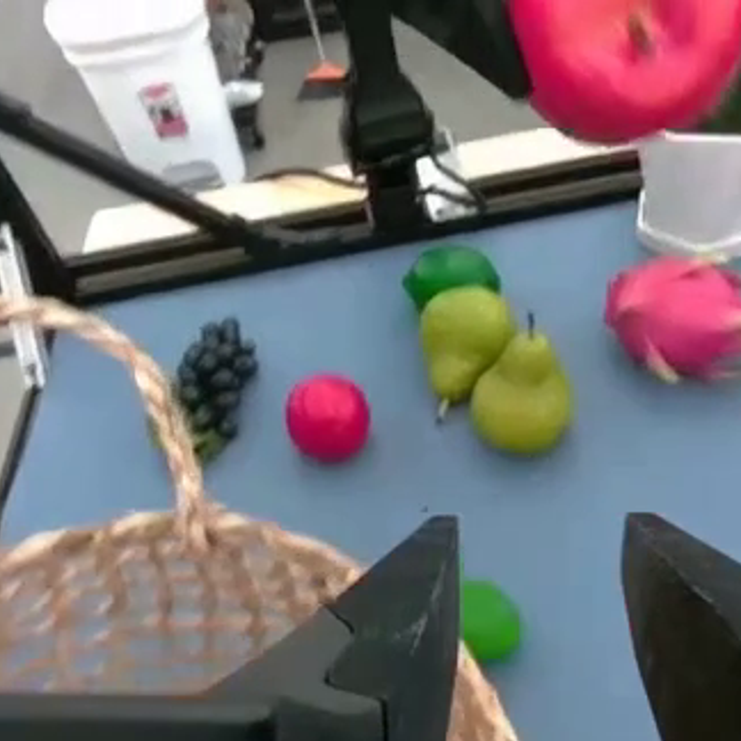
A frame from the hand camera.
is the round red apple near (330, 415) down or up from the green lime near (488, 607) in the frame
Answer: Up.
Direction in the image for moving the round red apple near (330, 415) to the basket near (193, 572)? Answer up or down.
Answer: Down.
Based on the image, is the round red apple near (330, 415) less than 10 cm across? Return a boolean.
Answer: True
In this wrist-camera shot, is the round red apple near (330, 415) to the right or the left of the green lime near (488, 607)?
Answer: Left.
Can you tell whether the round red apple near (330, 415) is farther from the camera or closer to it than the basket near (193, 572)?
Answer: Farther.
